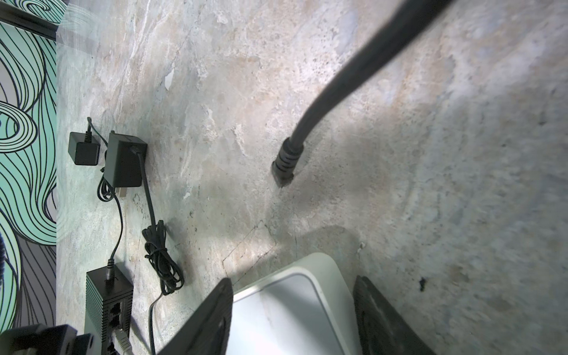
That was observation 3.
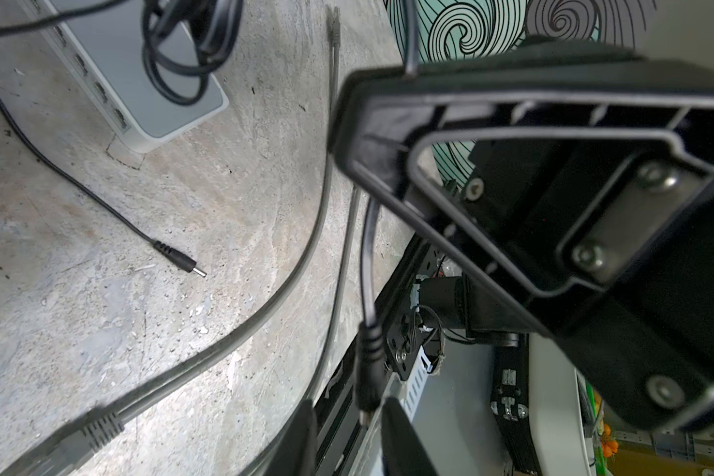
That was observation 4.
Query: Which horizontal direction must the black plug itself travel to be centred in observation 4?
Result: right
